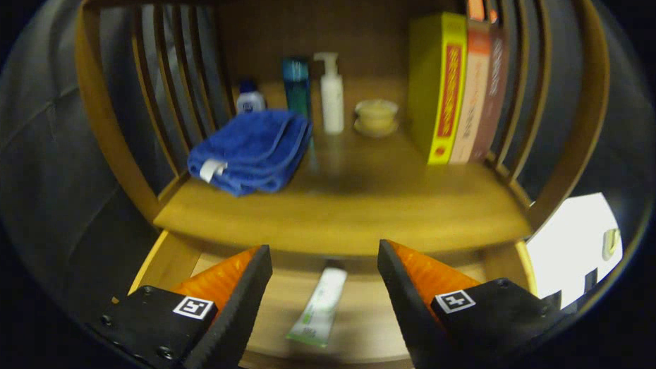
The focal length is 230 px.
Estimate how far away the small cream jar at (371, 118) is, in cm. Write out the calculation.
Real size ≈ 8.5 cm
Edges: (354, 118), (397, 118)
Size in the image = 397 - 354 = 43 px
Depth = focal length · real size / size in the image = 230 · 8.5 / 43 = 45.5 cm
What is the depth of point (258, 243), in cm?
24.9
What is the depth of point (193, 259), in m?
0.32
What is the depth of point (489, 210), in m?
0.25
